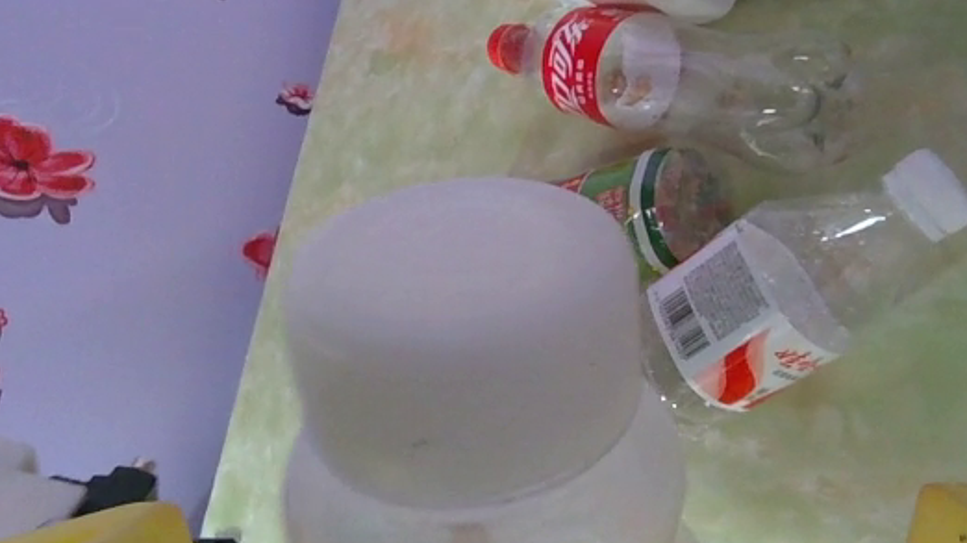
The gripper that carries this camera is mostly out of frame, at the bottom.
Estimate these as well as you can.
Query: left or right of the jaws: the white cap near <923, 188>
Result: right
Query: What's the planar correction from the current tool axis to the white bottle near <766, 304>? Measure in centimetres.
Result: right 8.4 cm, down 6.1 cm
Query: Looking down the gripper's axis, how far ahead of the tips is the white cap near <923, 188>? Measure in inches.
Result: approx. 6.7 in
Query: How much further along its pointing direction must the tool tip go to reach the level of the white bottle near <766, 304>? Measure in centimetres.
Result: approx. 16.6 cm
